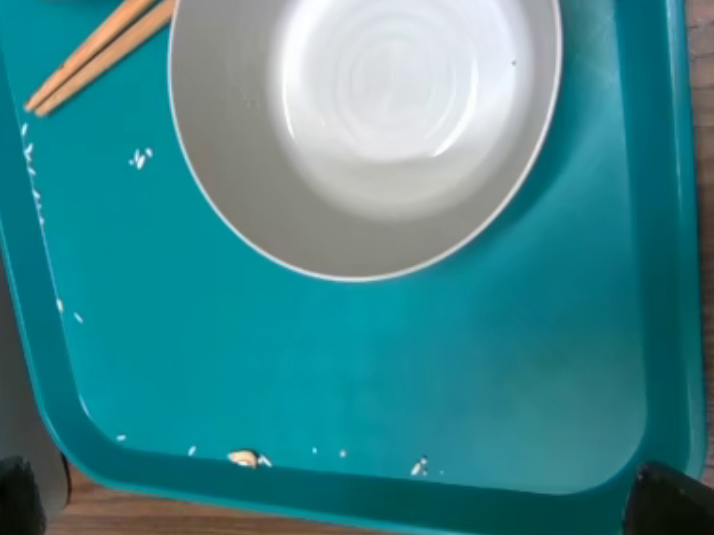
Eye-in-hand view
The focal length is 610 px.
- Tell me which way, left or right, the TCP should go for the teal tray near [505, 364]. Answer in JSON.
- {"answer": "right"}
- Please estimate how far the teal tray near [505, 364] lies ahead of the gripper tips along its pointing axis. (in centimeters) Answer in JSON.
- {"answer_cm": 11.1}
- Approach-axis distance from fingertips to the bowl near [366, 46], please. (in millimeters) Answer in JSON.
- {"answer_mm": 151}
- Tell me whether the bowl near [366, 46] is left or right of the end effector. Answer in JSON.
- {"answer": "right"}
